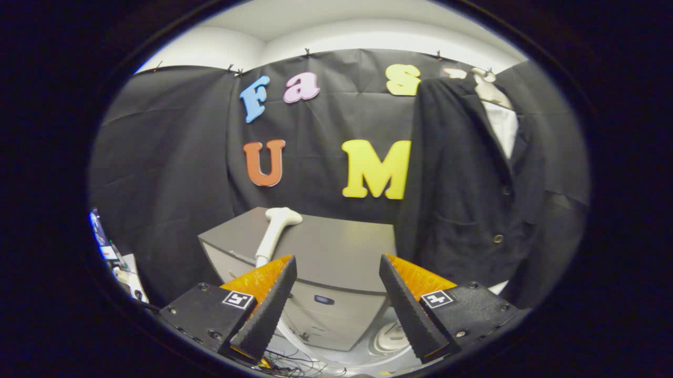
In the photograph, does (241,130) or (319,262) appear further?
(241,130)

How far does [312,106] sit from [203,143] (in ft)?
2.057

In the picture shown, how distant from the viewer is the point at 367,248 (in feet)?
1.252

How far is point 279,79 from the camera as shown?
2.249ft

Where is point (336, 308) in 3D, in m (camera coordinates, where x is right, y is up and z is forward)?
(-0.011, -0.283, 0.274)

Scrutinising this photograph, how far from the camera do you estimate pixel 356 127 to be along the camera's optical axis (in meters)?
0.722

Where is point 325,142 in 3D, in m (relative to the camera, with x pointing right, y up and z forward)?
(-0.074, 0.262, 0.751)

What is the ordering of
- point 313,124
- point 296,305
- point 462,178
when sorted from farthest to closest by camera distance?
point 313,124, point 296,305, point 462,178

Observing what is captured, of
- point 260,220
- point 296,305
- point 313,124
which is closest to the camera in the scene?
point 296,305

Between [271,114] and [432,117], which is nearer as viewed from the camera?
[432,117]

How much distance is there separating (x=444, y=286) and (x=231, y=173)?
103.4 centimetres

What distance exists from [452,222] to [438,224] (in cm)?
3.4

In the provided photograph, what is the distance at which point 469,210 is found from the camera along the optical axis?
0.839ft

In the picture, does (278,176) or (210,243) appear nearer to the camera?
(210,243)

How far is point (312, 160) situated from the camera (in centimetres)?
78.4

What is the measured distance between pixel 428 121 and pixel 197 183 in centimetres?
101.3

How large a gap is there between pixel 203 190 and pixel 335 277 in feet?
2.853

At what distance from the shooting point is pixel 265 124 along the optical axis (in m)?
0.764

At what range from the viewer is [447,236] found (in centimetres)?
27.2

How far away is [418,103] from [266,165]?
773mm

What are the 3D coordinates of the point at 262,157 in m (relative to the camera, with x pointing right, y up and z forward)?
(-0.419, 0.211, 0.812)

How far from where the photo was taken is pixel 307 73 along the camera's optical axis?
2.159 ft

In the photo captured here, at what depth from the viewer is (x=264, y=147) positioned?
0.799 meters
